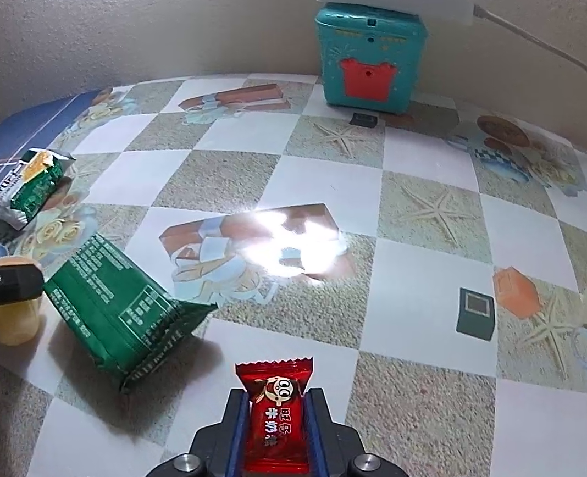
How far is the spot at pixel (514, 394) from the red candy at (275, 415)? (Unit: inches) I'd say 4.2 in.
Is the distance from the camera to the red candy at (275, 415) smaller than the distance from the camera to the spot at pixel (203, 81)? yes
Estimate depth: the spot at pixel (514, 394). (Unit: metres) 0.116 m.
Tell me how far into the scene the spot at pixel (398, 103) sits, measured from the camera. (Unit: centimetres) The spot at pixel (398, 103) sits about 25.6 cm away.
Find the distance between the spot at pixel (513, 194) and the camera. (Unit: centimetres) 20.0 cm, roughly.
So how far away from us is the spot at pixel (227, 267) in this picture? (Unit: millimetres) Depth: 163 mm.
